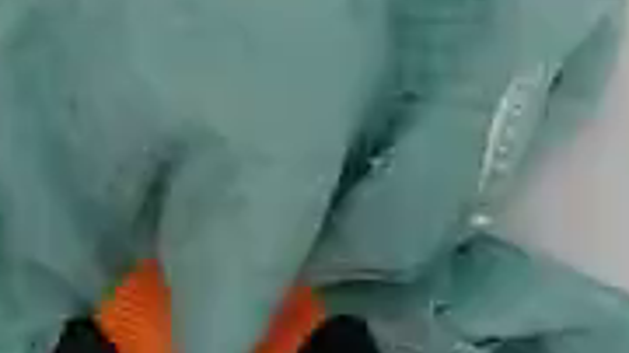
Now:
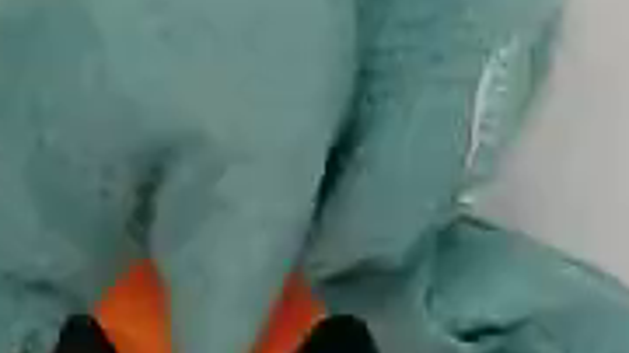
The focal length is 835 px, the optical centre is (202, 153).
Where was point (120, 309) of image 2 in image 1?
moved
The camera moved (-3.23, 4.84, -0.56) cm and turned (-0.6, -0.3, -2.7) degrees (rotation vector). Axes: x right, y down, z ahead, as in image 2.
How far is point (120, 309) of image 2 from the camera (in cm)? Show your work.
In image 1: it moved, so can't triangulate
Estimated depth ≈ 13.2 cm
